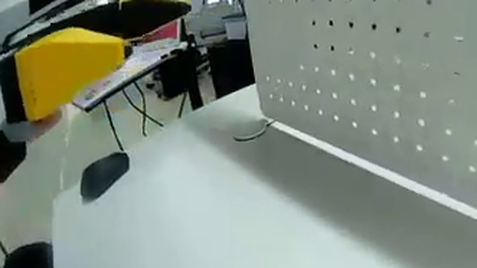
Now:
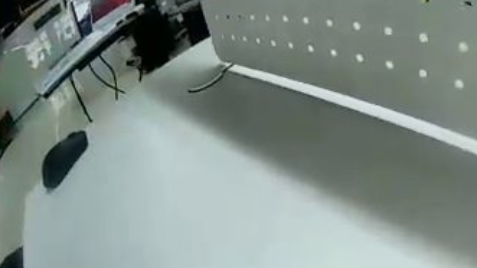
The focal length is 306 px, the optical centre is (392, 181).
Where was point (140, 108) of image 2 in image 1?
[184, 145]
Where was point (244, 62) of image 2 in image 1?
[285, 121]
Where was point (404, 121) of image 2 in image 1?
[426, 192]
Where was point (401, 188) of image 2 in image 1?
[423, 244]
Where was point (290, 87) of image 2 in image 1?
[330, 151]
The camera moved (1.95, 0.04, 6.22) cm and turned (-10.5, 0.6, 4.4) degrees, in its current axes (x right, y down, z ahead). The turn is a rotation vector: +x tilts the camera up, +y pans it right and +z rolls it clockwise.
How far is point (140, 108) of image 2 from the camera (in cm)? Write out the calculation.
Match in image 1: (184, 145)
Lens distortion: too large to triangulate
Depth ≈ 29.8 cm
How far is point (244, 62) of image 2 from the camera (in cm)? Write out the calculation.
Match in image 1: (285, 121)
Lens distortion: too large to triangulate
Depth ≈ 29.9 cm
